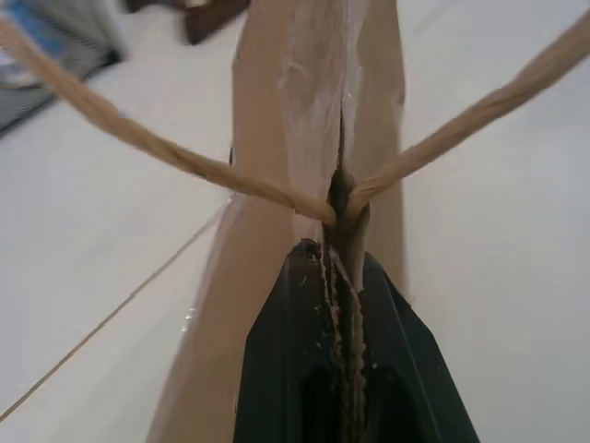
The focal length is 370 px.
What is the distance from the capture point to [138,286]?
0.737 ft

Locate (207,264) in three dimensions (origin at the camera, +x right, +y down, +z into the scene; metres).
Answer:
(-0.054, 0.025, 0.225)

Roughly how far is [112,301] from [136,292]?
0.015 meters

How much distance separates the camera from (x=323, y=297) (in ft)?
0.225

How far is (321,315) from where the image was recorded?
66 millimetres

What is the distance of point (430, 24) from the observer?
335 millimetres

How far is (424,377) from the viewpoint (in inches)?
2.34

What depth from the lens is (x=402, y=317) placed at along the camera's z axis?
0.219 ft

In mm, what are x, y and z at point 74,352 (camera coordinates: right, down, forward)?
(-128, 74, 208)

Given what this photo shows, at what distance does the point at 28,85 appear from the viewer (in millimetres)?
318

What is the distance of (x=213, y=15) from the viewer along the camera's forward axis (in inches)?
13.77

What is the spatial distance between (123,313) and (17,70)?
0.253 metres

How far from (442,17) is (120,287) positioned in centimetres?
36.6

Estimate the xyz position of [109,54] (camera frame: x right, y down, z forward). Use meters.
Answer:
(-0.176, -0.161, 0.340)

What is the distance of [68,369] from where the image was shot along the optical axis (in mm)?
203
